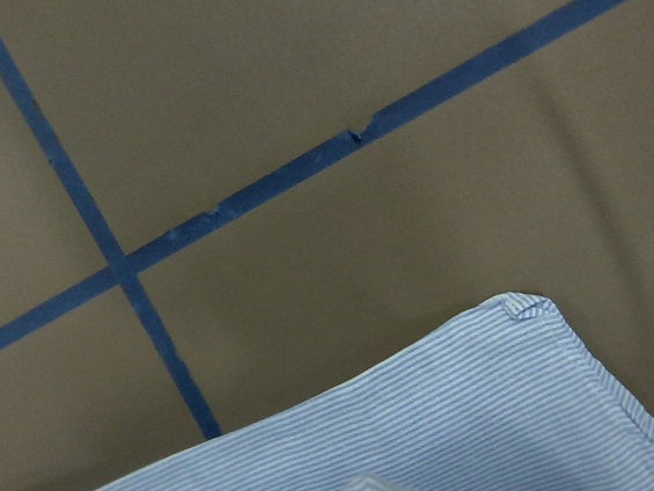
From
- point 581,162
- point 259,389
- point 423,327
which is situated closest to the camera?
point 581,162

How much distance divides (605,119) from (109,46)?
0.694 ft

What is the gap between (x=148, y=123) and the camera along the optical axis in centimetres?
24.2

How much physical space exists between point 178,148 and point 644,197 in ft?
0.637

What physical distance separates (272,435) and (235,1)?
18.9cm

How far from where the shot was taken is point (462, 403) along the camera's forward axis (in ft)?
0.715

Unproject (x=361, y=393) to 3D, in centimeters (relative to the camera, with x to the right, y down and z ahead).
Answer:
(1.5, 6.3, 22.8)

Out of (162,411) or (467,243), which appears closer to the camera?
(467,243)

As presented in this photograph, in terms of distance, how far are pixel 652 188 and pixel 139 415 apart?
249mm

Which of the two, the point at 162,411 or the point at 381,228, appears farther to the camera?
the point at 162,411

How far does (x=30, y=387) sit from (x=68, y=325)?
0.137ft

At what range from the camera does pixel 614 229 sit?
0.206 m

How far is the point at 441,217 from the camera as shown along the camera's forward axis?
0.723 feet

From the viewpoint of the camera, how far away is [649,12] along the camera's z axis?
0.641ft

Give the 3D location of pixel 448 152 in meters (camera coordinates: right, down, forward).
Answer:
(0.050, -0.038, 0.217)

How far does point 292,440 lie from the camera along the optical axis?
239 mm

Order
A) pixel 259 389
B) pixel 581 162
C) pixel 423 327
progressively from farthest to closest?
pixel 259 389, pixel 423 327, pixel 581 162

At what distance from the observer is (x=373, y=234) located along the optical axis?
0.228 m

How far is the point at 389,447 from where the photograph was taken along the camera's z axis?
0.755 feet

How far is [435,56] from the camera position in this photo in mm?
213

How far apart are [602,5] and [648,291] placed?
0.366 ft

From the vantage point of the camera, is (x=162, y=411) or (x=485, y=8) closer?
(x=485, y=8)

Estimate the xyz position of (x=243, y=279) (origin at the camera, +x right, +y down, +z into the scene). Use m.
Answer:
(-0.038, 0.015, 0.244)
